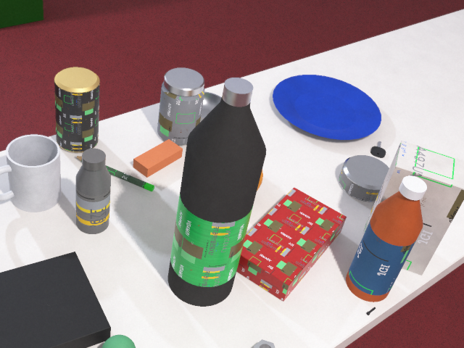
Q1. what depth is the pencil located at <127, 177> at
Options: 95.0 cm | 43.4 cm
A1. 95.0 cm

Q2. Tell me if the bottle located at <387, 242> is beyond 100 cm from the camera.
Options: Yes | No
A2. No

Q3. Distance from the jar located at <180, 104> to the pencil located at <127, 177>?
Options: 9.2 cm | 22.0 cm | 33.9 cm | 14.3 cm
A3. 14.3 cm

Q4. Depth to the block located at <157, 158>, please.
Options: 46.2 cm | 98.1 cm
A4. 98.1 cm

